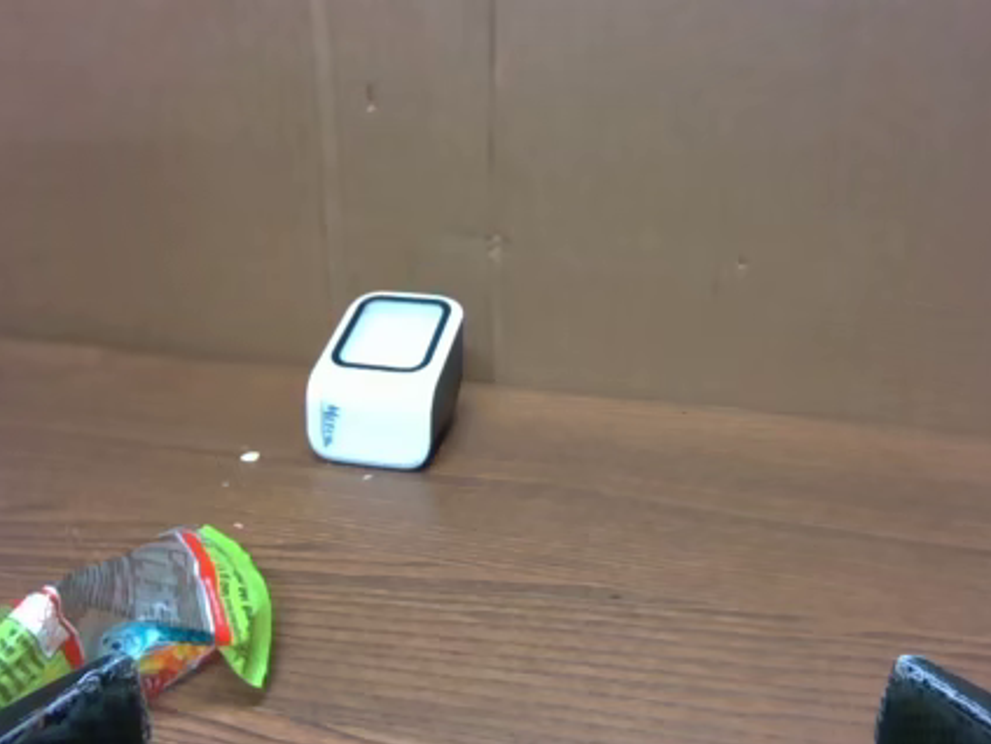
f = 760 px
forward distance from the fingertips along the gripper's pointing direction to the green packet (centimeters): 20
the green packet sideways distance from gripper (centimeters): left 15
